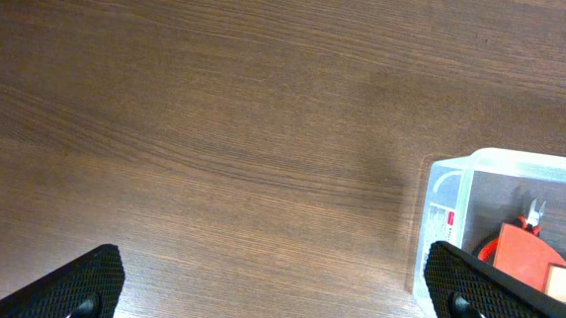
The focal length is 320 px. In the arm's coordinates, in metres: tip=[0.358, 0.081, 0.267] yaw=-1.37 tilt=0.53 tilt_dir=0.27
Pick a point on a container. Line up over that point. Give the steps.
Container: pixel (483, 185)
Going straight down, the gripper lands at: (284, 192)
Offset right in the image ≈ 0.229 m
Offset up in the image ≈ 0.011 m
Image right, in the arm's axes = (cos(yaw), sin(yaw)) = (cos(-1.37), sin(-1.37)) = (0.199, -0.980)
Image up, in the arm's axes = (-sin(yaw), cos(yaw)) = (0.980, 0.199)
Move = offset right × image right + offset up × image up = 0.229 × (0.199, -0.980) + 0.011 × (0.980, 0.199) = (0.056, -0.222) m
New position = tip + move = (0.358, 0.081) + (0.056, -0.222) = (0.414, -0.141) m
Distance to move = √(0.056² + (-0.222)²) = 0.229 m
Lined up before moving (within 0.02 m)? 0.229 ≥ 0.02, so no
